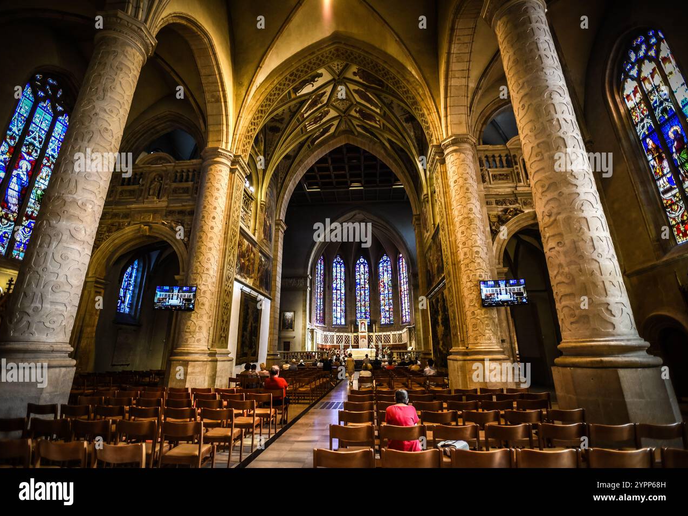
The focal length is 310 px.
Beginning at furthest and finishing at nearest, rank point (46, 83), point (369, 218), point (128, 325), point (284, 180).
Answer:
point (369, 218)
point (284, 180)
point (128, 325)
point (46, 83)

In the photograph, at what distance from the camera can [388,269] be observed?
3153cm

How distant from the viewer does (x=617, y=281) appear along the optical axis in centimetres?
393

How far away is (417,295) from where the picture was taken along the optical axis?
81.1 ft

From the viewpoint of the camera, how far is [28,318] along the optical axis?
4179 millimetres

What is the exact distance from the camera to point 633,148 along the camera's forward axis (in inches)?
348

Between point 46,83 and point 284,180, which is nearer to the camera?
point 46,83

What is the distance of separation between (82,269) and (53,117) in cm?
935

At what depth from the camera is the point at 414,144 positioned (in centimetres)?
1473

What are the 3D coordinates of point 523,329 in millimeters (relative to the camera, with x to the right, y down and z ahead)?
(7525, 2983, 13120)

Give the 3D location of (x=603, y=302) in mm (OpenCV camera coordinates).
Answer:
(3187, 544, 3854)

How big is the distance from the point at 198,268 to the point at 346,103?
11.7 m

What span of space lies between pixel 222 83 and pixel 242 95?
0.89 m

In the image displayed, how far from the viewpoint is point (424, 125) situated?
1140 centimetres

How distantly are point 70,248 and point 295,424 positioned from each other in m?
4.65

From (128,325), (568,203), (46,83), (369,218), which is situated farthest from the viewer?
(369,218)

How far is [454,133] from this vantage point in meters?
9.80

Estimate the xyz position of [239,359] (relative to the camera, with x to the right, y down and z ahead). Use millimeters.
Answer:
(-4027, 3931, 12016)

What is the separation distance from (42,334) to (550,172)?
7397mm

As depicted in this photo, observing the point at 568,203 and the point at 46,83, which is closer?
the point at 568,203

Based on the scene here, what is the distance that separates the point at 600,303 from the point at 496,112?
1062cm

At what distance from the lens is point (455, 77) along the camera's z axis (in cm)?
1001
